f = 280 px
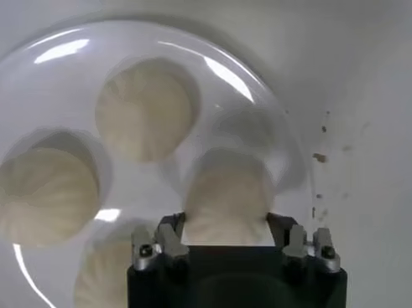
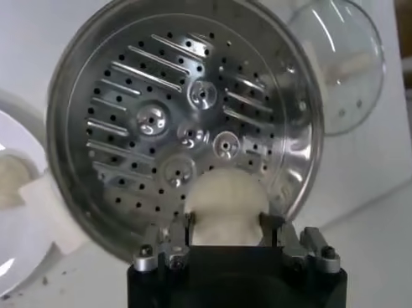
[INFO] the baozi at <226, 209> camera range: 22.7 cm
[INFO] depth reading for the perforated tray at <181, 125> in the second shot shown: 34.2 cm
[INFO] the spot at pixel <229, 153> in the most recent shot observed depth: 36.5 cm
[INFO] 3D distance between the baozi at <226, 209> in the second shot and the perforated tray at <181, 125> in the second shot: 14.8 cm
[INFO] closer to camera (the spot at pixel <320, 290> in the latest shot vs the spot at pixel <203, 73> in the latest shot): The spot at pixel <320, 290> in the latest shot
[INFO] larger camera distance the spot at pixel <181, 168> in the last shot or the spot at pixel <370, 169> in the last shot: The spot at pixel <370, 169> in the last shot
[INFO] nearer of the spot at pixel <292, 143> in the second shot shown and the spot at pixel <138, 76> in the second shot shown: The spot at pixel <138, 76> in the second shot shown
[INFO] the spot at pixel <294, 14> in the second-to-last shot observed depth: 27.1 cm
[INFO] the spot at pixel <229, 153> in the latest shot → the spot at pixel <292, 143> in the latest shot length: 8.8 cm
